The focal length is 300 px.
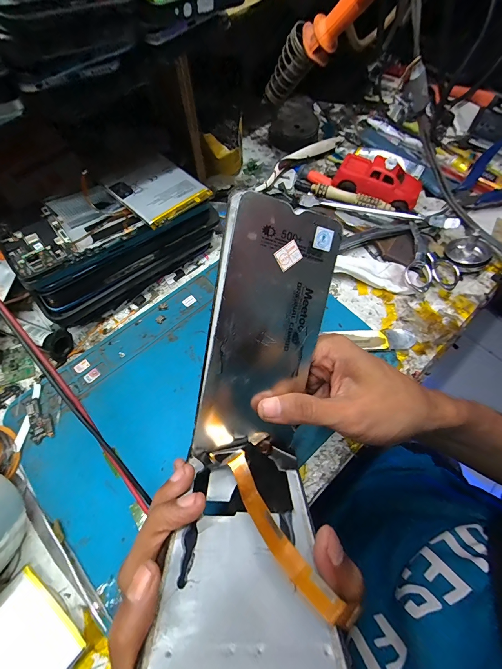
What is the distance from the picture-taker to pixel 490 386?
1152 mm

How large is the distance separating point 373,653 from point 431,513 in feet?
0.554

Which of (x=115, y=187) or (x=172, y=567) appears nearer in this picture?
(x=172, y=567)

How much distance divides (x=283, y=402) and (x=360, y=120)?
44.4cm

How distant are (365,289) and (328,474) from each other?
0.179 metres

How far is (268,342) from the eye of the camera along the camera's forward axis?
18.0 cm

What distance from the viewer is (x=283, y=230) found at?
0.167m

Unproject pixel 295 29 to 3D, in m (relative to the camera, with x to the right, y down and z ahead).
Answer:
(0.042, -0.289, 0.281)

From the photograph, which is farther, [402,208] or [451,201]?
[402,208]

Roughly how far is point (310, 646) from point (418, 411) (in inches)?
5.24

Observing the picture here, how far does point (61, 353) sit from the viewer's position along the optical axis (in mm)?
262

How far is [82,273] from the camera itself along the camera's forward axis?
0.772 feet

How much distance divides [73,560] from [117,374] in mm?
135

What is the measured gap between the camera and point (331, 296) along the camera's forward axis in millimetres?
296

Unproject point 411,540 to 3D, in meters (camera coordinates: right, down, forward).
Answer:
(0.184, 0.237, 0.341)

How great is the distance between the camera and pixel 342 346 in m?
0.196

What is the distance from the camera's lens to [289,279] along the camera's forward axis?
6.90 inches

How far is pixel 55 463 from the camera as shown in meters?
0.235

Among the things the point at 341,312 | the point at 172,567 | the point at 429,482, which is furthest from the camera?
the point at 429,482

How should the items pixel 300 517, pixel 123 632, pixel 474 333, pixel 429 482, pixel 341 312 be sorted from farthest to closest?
pixel 474 333, pixel 429 482, pixel 341 312, pixel 300 517, pixel 123 632

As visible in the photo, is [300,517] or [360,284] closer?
[300,517]

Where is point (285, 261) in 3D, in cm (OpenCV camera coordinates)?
(2.0, -4.2, 17.2)

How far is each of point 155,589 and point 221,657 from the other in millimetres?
32
